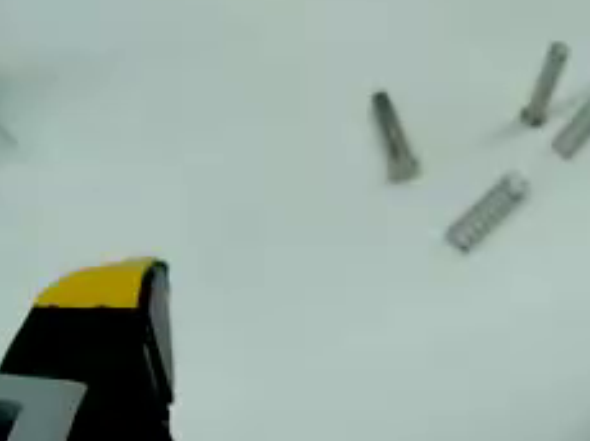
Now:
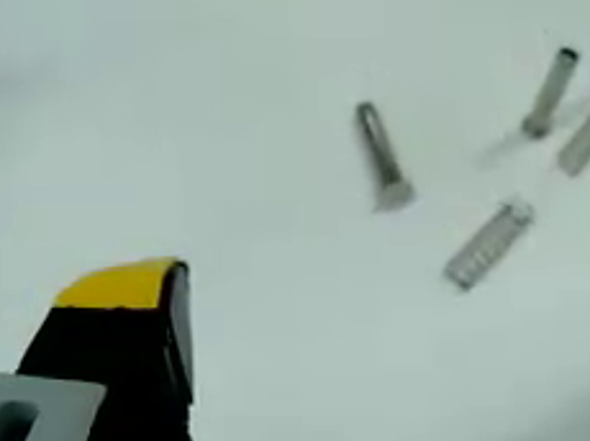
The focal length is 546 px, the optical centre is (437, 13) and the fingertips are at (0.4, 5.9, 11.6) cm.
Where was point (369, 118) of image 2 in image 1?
[382, 105]
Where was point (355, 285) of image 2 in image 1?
[364, 248]
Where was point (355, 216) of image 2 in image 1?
[365, 190]
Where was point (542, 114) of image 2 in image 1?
[539, 104]
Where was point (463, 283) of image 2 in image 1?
[462, 247]
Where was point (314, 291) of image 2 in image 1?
[326, 253]
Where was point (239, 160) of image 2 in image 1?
[262, 141]
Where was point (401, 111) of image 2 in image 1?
[410, 100]
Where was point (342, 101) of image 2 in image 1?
[357, 91]
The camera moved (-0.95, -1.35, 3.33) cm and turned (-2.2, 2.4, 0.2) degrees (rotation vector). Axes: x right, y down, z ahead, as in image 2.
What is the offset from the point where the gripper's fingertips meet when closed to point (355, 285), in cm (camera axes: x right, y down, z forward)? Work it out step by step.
In image 1: (364, 248)
Lens distortion: too large to triangulate
Depth ≈ 20.8 cm
Right of the camera ≈ -3.5 cm
Down from the camera ≈ 11.5 cm
From the fingertips = (right, down, depth) − fingertips = (-3.5, 11.5, 20.8) − (0.4, 5.9, 11.6) = (-3.9, 5.6, 9.2) cm
If I closed now, would that point be between the fingertips? no
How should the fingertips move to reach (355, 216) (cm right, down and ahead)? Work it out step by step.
In image 1: (365, 190)
Lens distortion: too large to triangulate
Depth ≈ 23.6 cm
Right of the camera ≈ -3.8 cm
Down from the camera ≈ 9.3 cm
From the fingertips = (right, down, depth) − fingertips = (-3.8, 9.3, 23.6) − (0.4, 5.9, 11.6) = (-4.2, 3.4, 12.0) cm
If I closed now, would that point be between the fingertips? no
